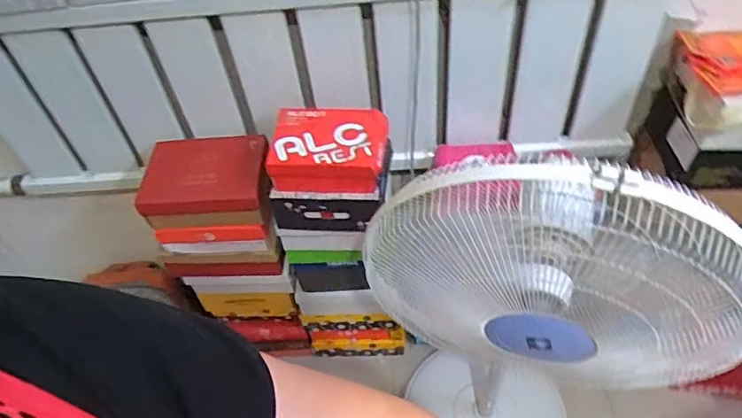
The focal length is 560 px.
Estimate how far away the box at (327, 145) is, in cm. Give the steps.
Edge pixels: (268, 150), (387, 150)
True size ~ 22.9 cm
Size in the image = 387 - 268 = 119 px
Depth = focal length * true size / size in the image = 560 * 22.9 / 119 = 107.8 cm
